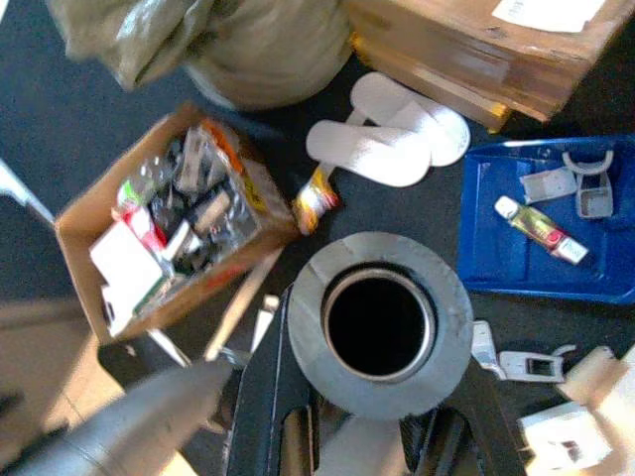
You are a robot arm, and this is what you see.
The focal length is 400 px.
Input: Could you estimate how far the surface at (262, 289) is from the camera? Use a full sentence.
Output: The estimated depth of the surface at (262, 289) from the camera is 91.0 centimeters.
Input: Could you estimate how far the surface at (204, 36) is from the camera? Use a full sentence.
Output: The estimated depth of the surface at (204, 36) from the camera is 59.7 centimeters.
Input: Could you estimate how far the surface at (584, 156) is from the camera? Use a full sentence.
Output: The estimated depth of the surface at (584, 156) from the camera is 63.3 centimeters.
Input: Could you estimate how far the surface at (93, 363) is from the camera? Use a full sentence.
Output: The estimated depth of the surface at (93, 363) from the camera is 112.6 centimeters.
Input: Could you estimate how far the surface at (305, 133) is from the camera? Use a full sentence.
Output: The estimated depth of the surface at (305, 133) from the camera is 86.6 centimeters.
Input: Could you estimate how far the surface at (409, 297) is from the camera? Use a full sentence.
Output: The estimated depth of the surface at (409, 297) from the camera is 6.7 centimeters.
